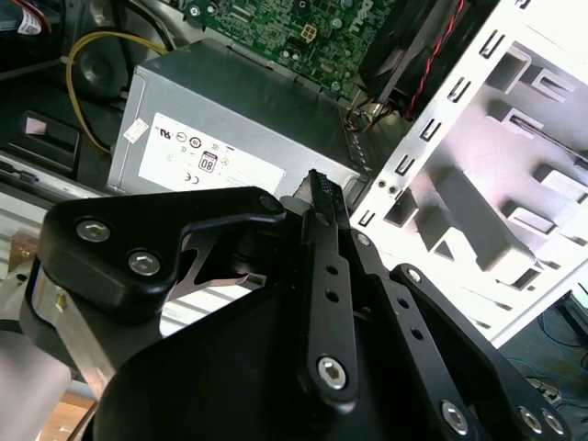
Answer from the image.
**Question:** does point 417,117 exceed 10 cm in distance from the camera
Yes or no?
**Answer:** yes

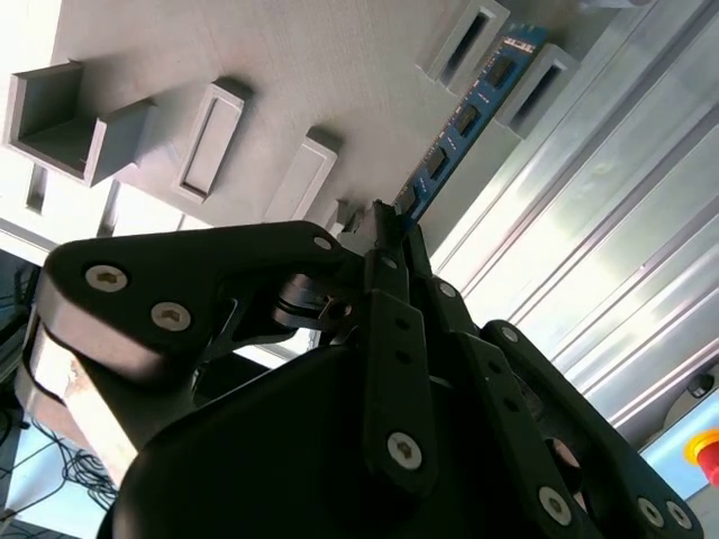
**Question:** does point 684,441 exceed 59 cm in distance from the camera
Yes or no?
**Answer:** no

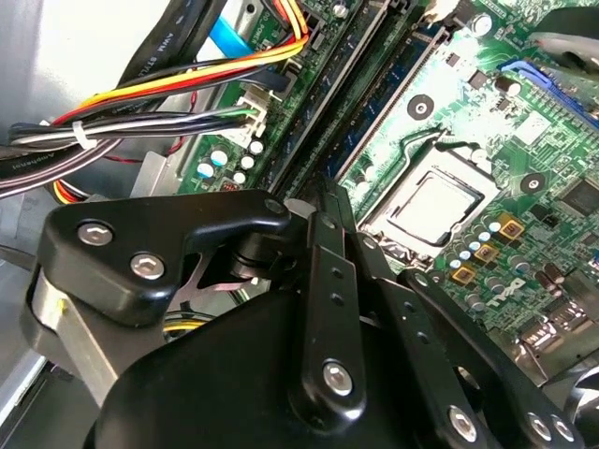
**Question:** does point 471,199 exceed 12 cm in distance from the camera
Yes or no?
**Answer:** yes

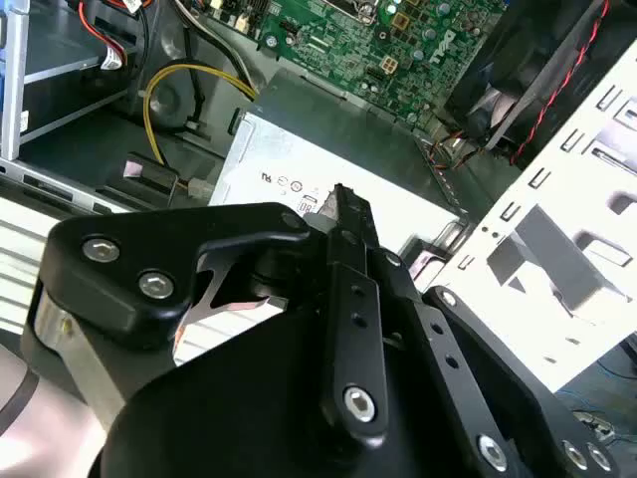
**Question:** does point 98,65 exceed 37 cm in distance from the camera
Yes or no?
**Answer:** no

